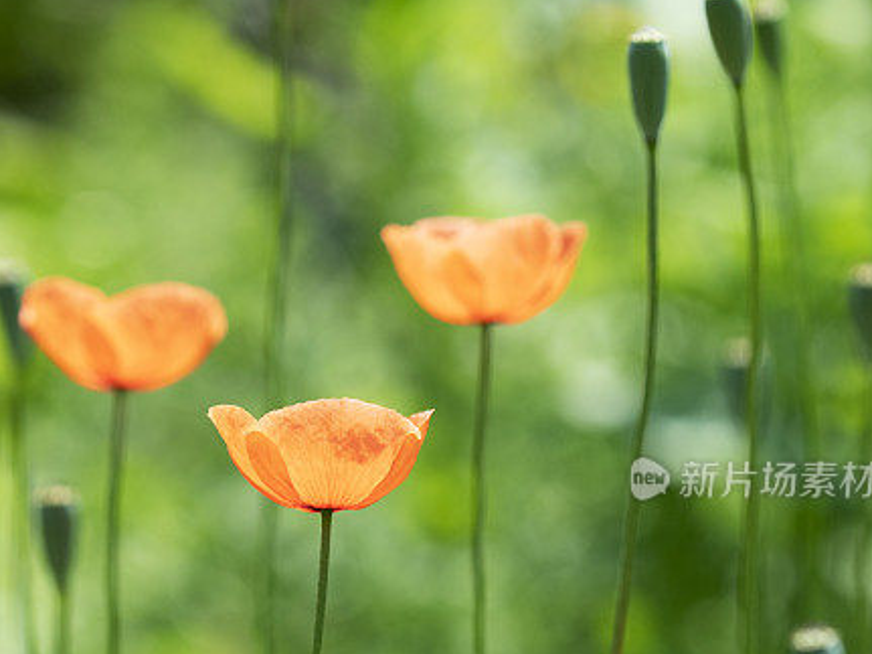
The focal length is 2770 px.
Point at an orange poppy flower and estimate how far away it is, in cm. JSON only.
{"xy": [322, 452], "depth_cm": 56.2}
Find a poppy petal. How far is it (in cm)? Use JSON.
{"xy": [162, 333], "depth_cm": 66.9}
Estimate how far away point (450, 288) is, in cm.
64.4
